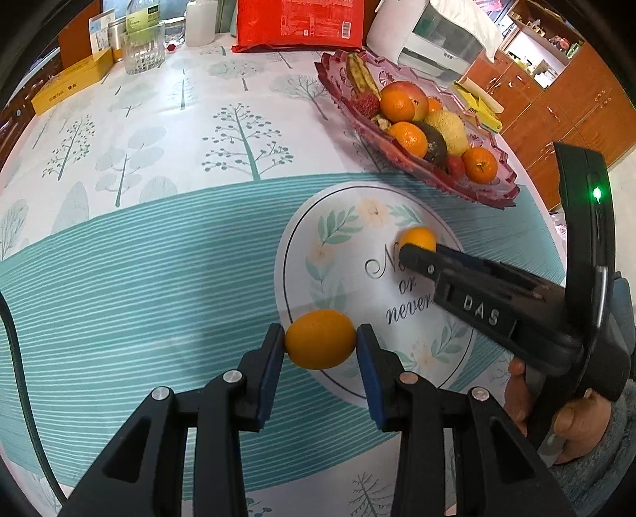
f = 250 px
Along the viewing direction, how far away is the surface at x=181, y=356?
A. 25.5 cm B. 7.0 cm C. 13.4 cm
C. 13.4 cm
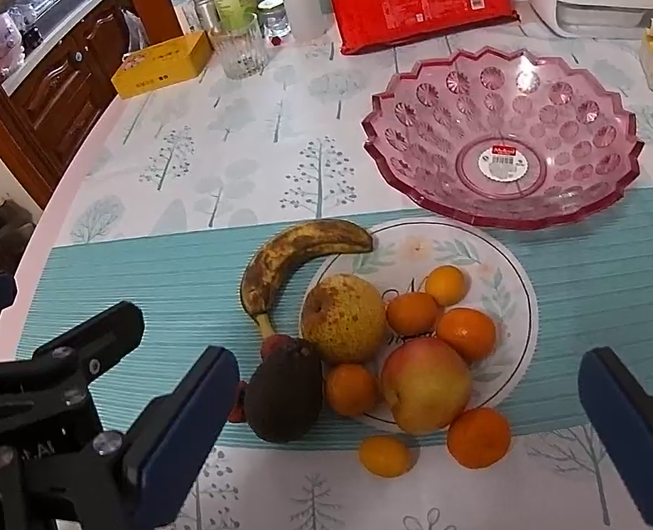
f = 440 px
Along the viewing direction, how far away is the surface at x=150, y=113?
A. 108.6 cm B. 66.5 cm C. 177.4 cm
B. 66.5 cm
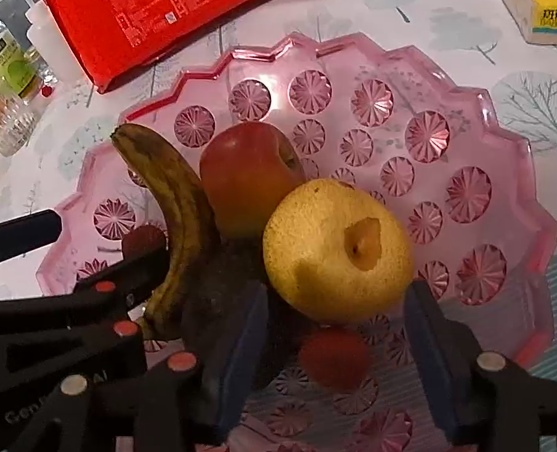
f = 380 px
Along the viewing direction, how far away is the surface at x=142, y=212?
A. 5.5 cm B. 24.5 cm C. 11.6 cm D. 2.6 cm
B. 24.5 cm
